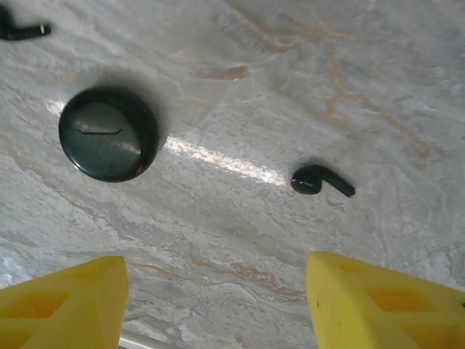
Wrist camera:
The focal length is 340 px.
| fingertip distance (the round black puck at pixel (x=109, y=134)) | 8.9 cm |
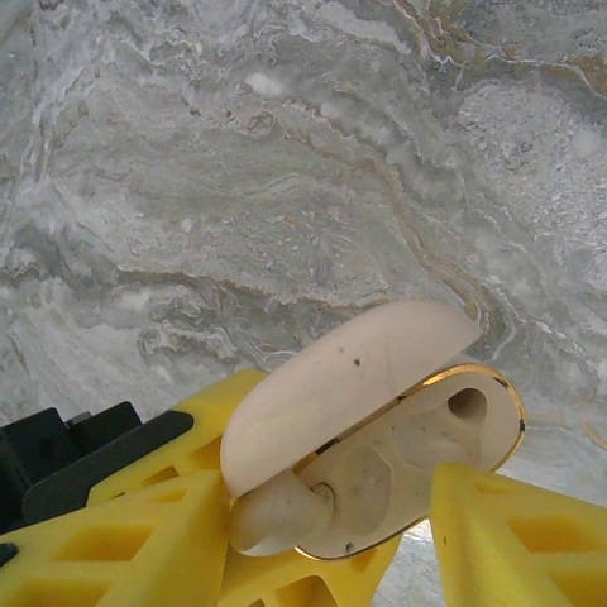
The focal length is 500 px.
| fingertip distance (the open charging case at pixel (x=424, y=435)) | 2.2 cm |
